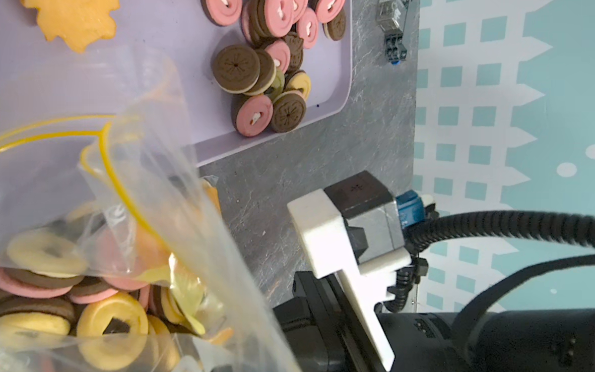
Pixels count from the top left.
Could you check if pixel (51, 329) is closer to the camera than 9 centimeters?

No.

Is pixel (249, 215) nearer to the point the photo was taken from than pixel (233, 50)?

No.

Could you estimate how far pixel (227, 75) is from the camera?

Approximately 21.6 centimeters.

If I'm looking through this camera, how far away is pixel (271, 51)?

Approximately 24.7 centimeters.

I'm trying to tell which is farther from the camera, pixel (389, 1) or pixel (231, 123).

Pixel (389, 1).

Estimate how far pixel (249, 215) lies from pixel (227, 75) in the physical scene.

Approximately 10.9 centimeters.

